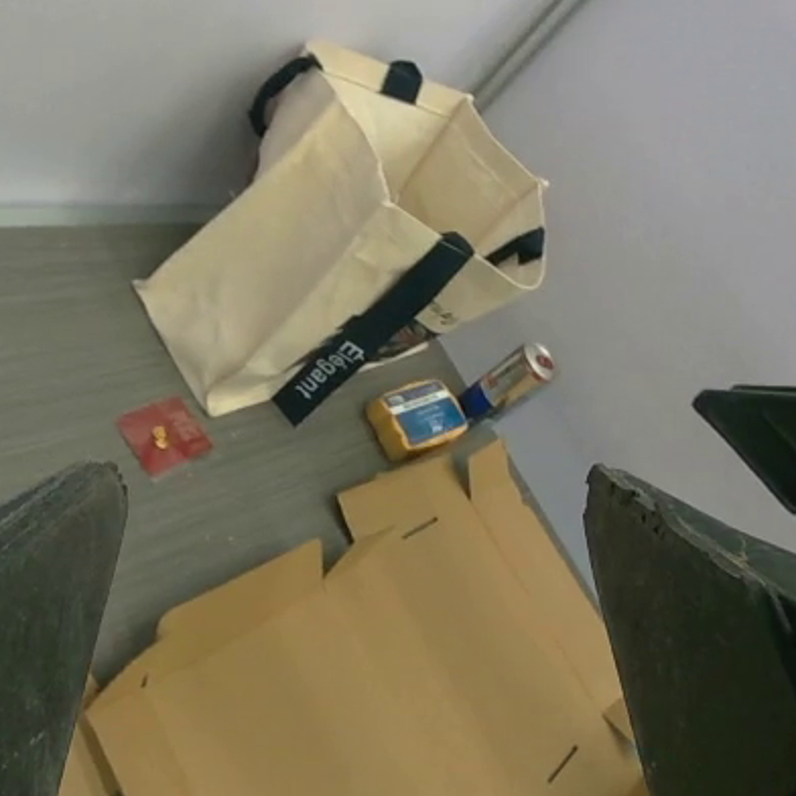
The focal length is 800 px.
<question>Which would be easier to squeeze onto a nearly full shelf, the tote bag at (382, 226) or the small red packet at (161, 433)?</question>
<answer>the small red packet</answer>
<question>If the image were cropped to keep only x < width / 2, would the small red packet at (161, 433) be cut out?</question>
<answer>no</answer>
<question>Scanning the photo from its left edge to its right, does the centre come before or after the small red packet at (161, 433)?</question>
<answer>after</answer>
